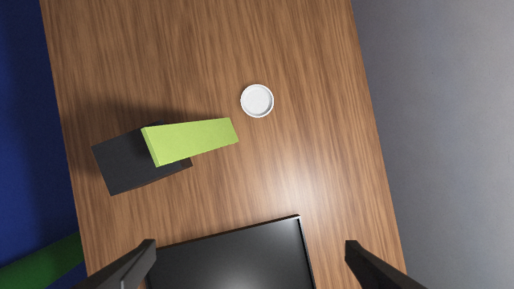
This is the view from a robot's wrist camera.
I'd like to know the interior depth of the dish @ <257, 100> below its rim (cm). roughly 0.9 cm
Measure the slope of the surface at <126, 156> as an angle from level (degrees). roughly 0°
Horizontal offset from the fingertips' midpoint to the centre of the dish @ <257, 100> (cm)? roughly 16.3 cm
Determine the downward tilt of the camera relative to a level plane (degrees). roughly 83°
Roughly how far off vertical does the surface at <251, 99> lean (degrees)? roughly 90°
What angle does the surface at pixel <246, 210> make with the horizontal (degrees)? roughly 0°
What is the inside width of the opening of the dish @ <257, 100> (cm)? roughly 5.8 cm
